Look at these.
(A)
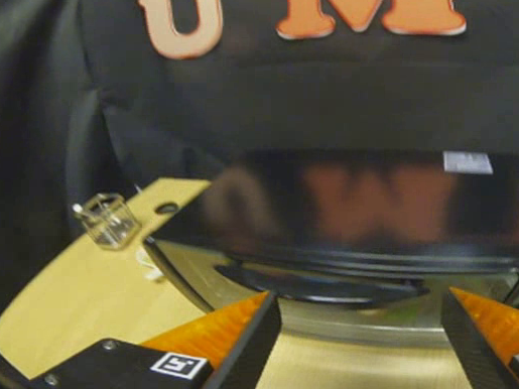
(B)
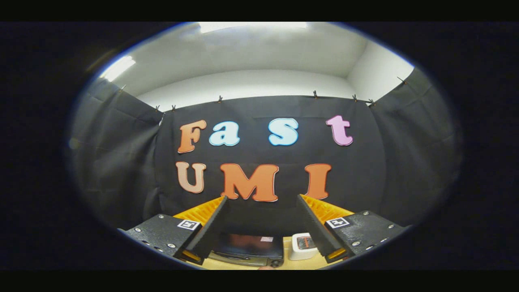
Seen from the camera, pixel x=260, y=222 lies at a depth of 75.9 centimetres.
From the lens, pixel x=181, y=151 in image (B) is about 97.9 centimetres away.
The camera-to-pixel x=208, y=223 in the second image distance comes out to 8.5 centimetres.
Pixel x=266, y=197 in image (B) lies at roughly 80.2 centimetres from the camera.
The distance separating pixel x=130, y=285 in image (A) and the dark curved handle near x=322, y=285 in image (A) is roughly 41.0 centimetres.
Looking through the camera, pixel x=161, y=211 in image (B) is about 84.6 centimetres away.
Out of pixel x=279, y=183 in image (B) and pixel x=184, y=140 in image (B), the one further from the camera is pixel x=184, y=140 in image (B).
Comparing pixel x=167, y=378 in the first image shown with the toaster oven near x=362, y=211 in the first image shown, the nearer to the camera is pixel x=167, y=378 in the first image shown.
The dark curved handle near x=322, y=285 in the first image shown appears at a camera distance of 21.4 centimetres.
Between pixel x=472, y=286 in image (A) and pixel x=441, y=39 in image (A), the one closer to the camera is pixel x=472, y=286 in image (A).
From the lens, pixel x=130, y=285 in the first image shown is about 51.0 centimetres away.
